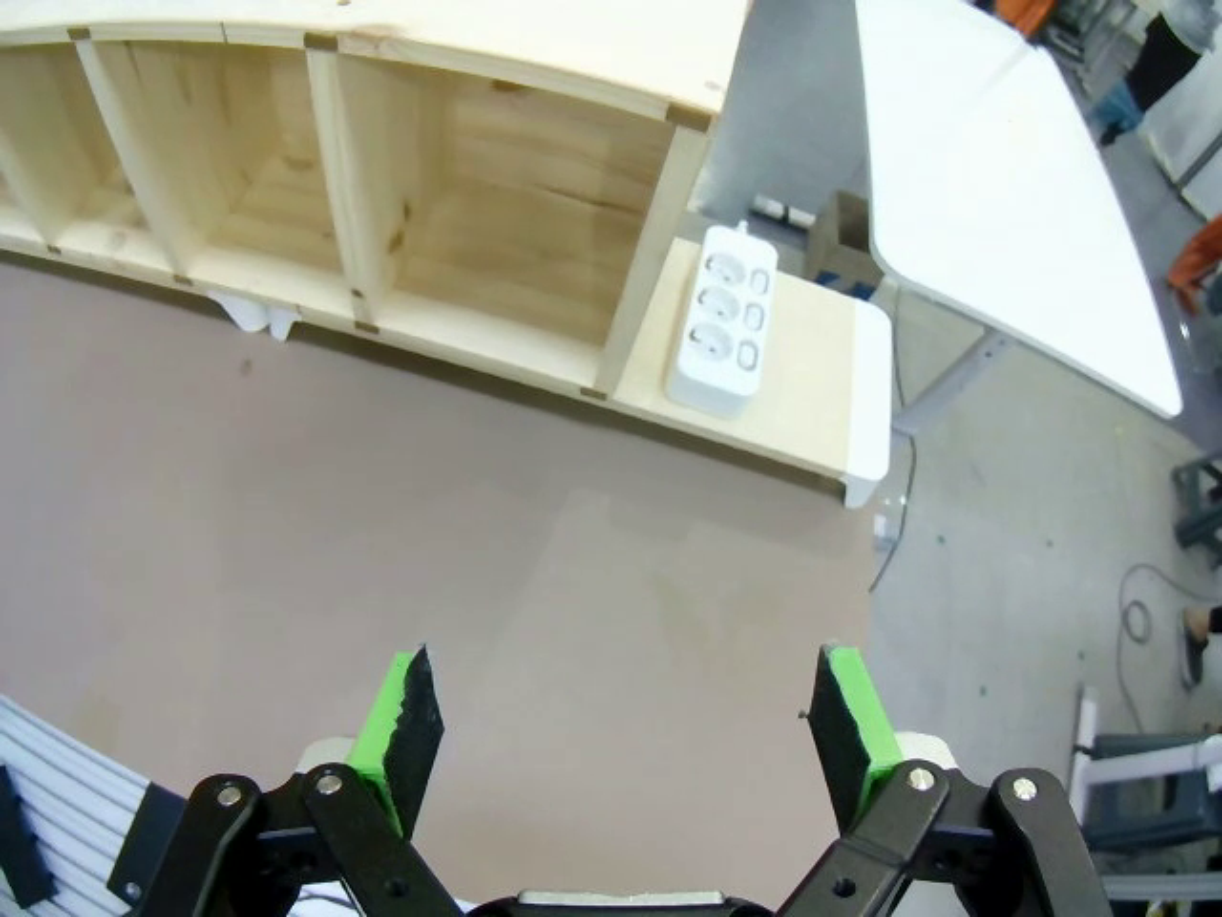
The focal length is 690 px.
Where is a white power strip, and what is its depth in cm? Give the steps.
Pixel: (722, 321)
Edges: (688, 309), (768, 328)
Size in pixels = sqrt((768 - 688)^2 + (328 - 309)^2) = 82 px
True size ≈ 7.0 cm
Distance from the camera = focal length * true size / size in pixels = 690 * 7.0 / 82 = 58.9 cm
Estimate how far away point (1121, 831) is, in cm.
130.5
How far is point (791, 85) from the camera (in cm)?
236.0
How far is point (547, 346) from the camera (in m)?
0.538
